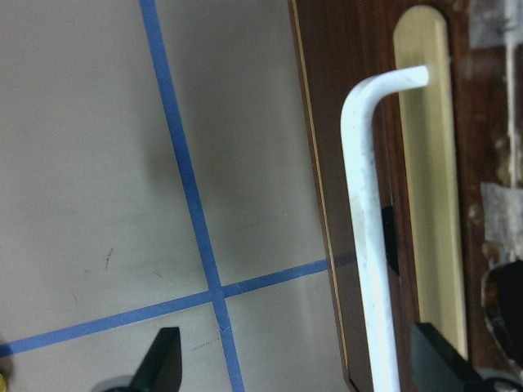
how to center the jaws on the white bar handle near <365, 246>? left or right, up or down, how much

You point straight at the white bar handle near <365, 246> after moving 0.027 m right and 0.040 m up.

How far away from the viewer does the white bar handle near <365, 246> sit?

The distance between the lens and the white bar handle near <365, 246> is 0.147 m.

